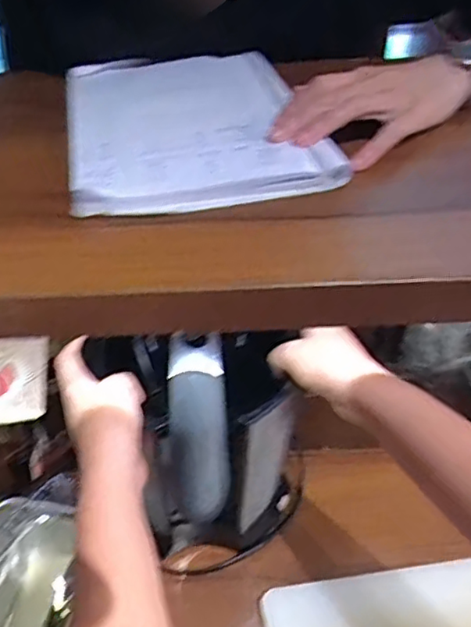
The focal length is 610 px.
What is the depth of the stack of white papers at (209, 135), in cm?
49.6
